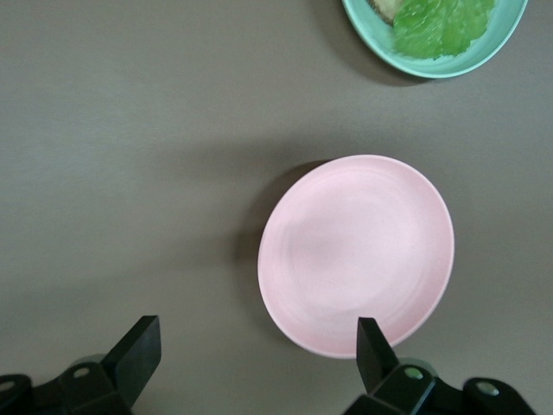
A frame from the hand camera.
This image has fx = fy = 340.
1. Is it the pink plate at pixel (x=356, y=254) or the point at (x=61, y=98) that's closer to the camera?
the point at (x=61, y=98)
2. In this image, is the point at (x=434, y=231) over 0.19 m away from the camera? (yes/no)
yes
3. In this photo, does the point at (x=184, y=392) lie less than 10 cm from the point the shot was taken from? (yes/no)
no
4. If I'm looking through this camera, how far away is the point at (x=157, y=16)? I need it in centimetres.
26.5 cm
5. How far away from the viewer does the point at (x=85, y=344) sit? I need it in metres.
0.292 m
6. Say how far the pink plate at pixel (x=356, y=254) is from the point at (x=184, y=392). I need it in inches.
8.5 in
